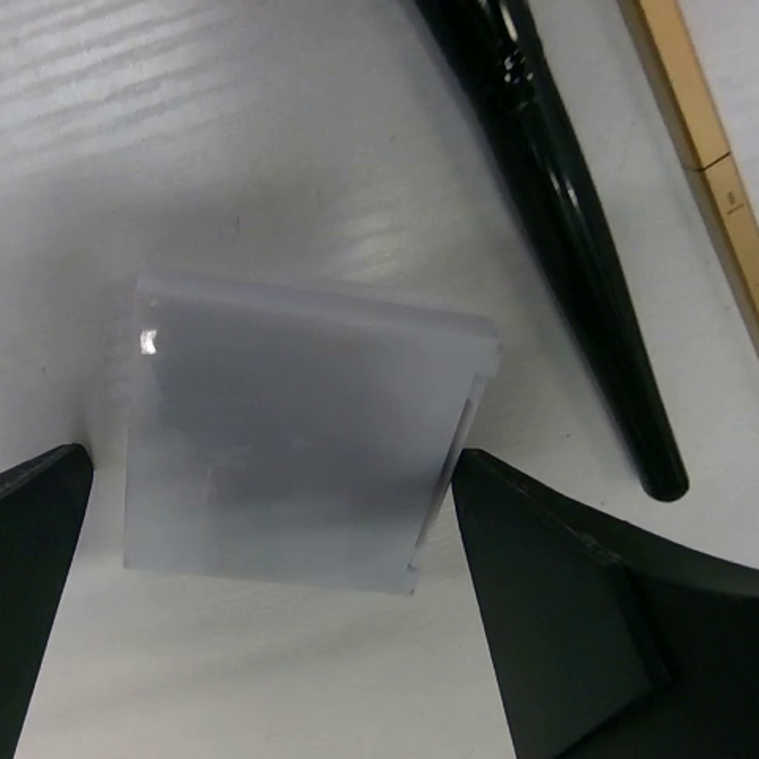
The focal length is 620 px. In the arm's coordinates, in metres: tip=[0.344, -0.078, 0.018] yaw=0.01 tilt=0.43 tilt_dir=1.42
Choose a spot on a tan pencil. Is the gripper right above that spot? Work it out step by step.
Tan pencil: at (657, 24)
Where the gripper would land: (271, 460)
Offset right in the picture ≈ 0.067 m
Offset up in the picture ≈ 0.091 m
Picture right, in the arm's axes = (cos(yaw), sin(yaw)) = (cos(0.01), sin(0.01)) = (1.000, 0.010)
Picture up, in the arm's axes = (-sin(yaw), cos(yaw)) = (-0.010, 1.000)
Move = offset right * picture right + offset up * picture up = 0.067 * (1.000, 0.010) + 0.091 * (-0.010, 1.000) = (0.066, 0.092) m
New position = tip + move = (0.344, -0.078) + (0.066, 0.092) = (0.410, 0.014) m
Length of the move = sqrt(0.066^2 + 0.092^2) = 0.113 m
Lined up (within 0.02 m)? 0.113 >= 0.02, so no
